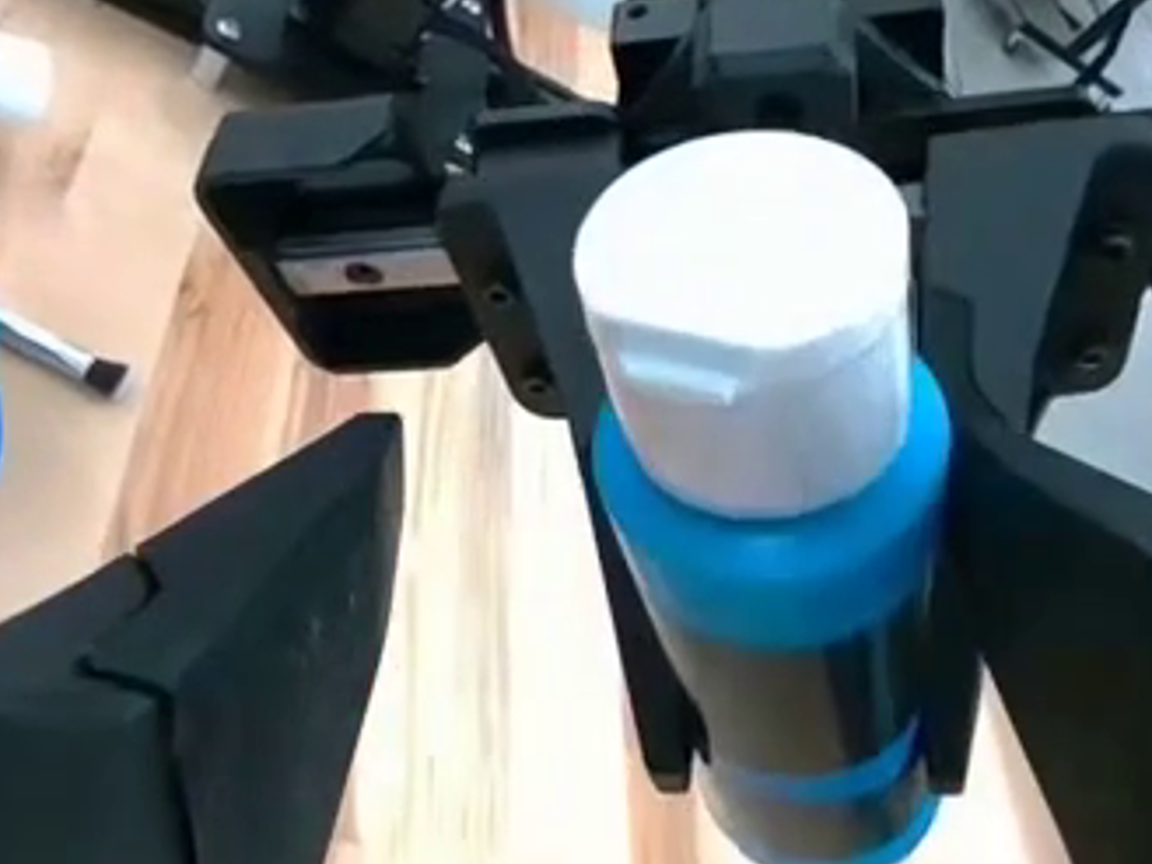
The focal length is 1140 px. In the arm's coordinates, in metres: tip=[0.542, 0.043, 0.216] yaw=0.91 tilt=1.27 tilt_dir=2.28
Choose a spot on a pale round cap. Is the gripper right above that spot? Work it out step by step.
Pale round cap: pixel (747, 236)
Where the gripper would land: (680, 464)
Gap right in the image ≈ -0.012 m (as if seen from straight overhead; perspective puts the point's pixel right of the landing spot)
Gap up in the image ≈ 0.002 m
Image right, in the arm's axes = (cos(yaw), sin(yaw)) = (cos(0.91), sin(0.91)) = (0.614, 0.790)
Image up, in the arm's axes = (-sin(yaw), cos(yaw)) = (-0.790, 0.614)
Move = gap right * image right + gap up * image up = -0.012 * (0.614, 0.790) + 0.002 * (-0.790, 0.614) = (-0.009, -0.008) m
New position = tip + move = (0.542, 0.043) + (-0.009, -0.008) = (0.533, 0.035) m
Distance to move = sqrt((-0.009)^2 + (-0.008)^2) = 0.012 m
Lined up (within 0.02 m)? 0.012 < 0.02, so yes
